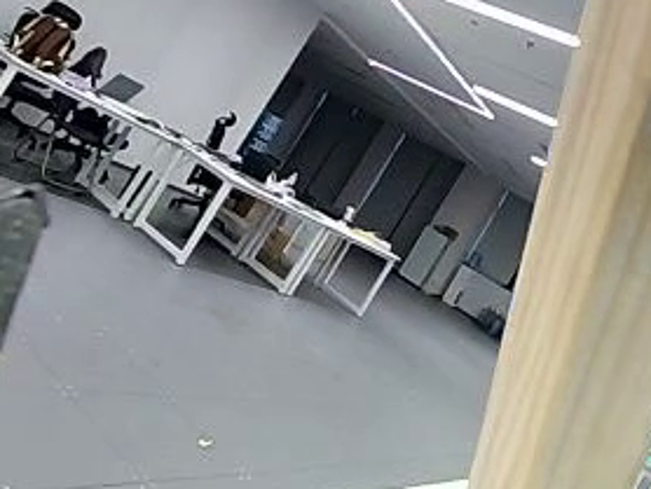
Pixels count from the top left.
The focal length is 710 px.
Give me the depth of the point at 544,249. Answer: Somewhere near 11.0 centimetres.
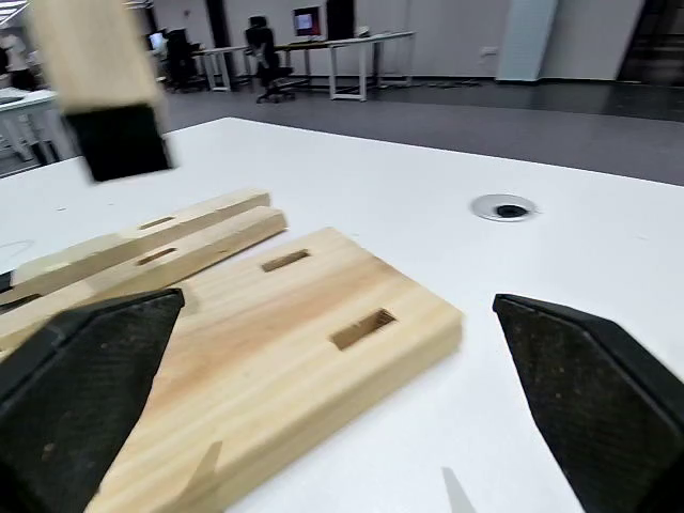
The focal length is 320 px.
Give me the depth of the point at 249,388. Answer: Somewhere near 14.5 centimetres.
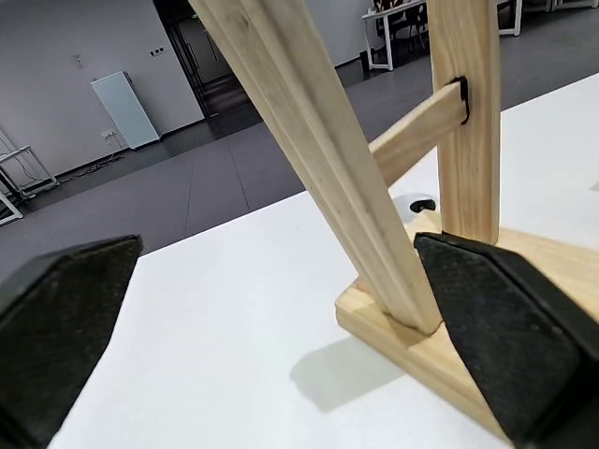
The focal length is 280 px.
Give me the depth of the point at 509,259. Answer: Somewhere near 6.3 centimetres.
